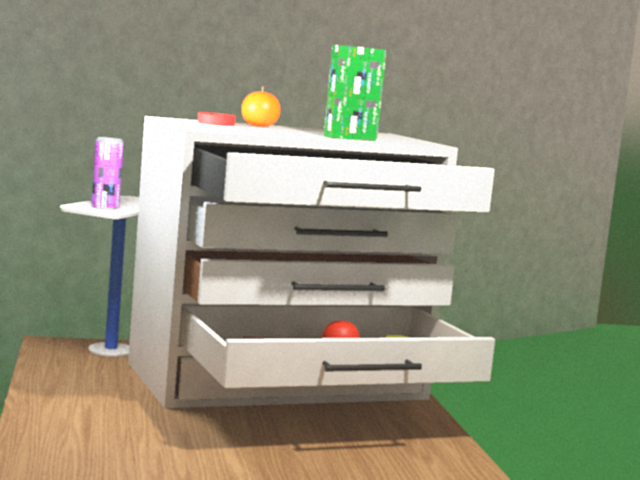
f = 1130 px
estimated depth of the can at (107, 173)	7.0 feet
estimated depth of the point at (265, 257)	7.3 feet
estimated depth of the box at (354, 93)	6.7 feet
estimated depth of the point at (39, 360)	7.2 feet
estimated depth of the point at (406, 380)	6.1 feet
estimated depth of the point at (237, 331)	6.7 feet
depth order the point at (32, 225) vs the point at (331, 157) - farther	the point at (32, 225)
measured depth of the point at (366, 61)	6.7 feet
